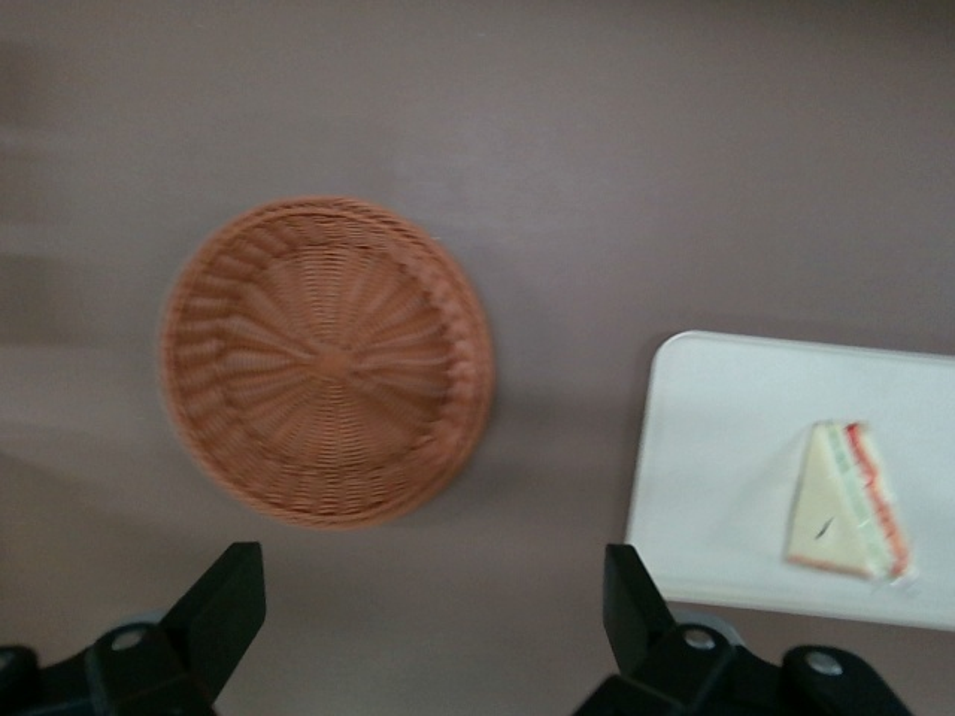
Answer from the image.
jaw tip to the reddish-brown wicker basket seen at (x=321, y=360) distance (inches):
16.0
